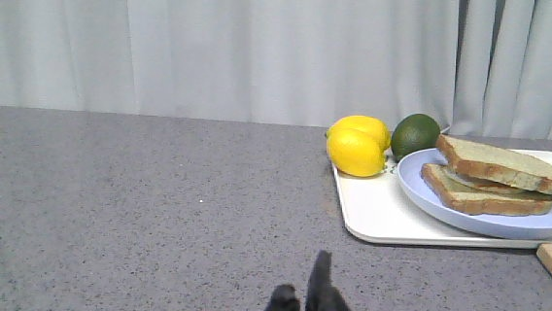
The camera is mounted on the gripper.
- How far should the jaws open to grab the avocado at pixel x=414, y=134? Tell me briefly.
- 7.2 centimeters or so.
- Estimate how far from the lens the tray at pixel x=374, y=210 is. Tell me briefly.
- It's about 57.3 centimeters away.
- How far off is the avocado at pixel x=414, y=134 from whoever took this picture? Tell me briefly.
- The depth is 66.6 centimeters.
